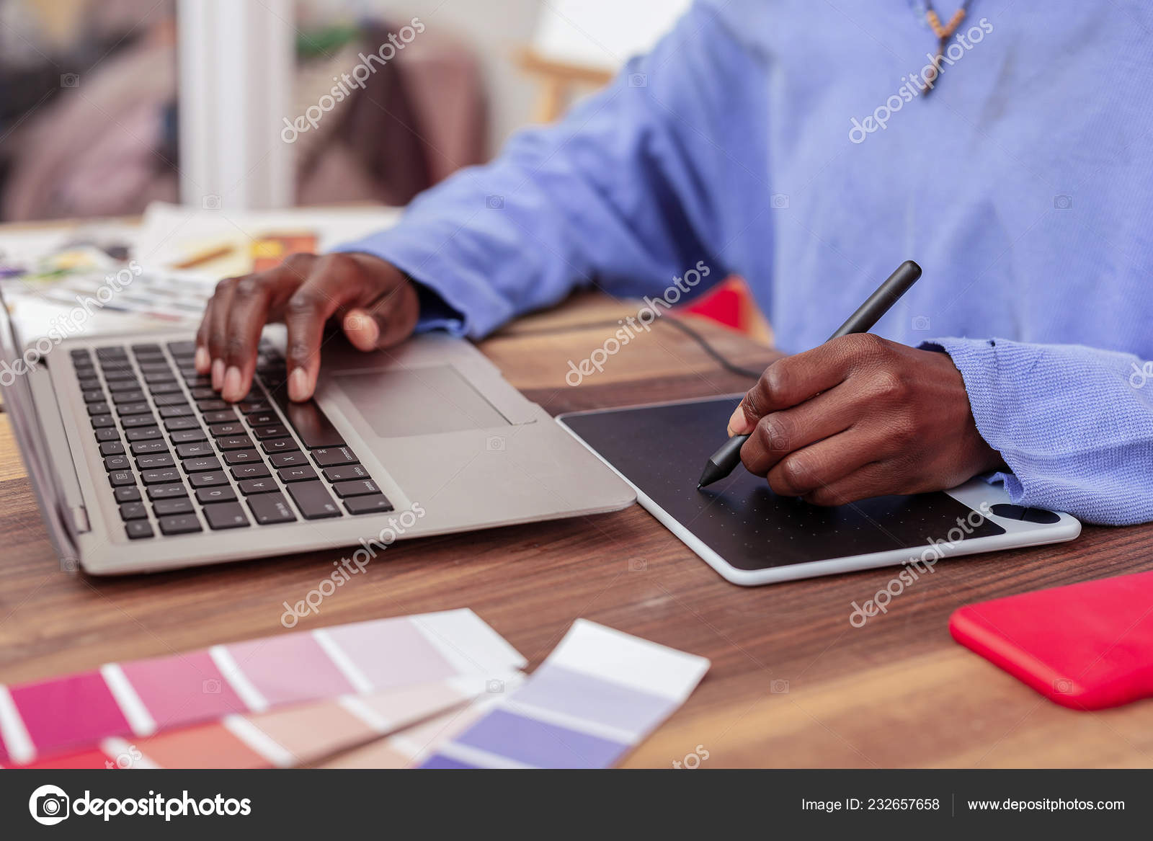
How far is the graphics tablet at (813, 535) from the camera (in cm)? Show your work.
Opposite edges: (561, 418), (1081, 529)
Actual size ≈ 30.5 cm
Size in the image = √((1081 - 561)² + (529 - 418)²) = 532 px
Focal length ≈ 1070 px
Depth = focal length · actual size / size in the image = 1070 · 30.5 / 532 = 61.3 cm
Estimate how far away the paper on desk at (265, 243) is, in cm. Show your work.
Opposite edges: (140, 220), (392, 223)
Actual size ≈ 28.6 cm
Size in the image = √((392 - 140)² + (223 - 220)²) = 252 px
Depth = focal length · actual size / size in the image = 1070 · 28.6 / 252 = 121.4 cm
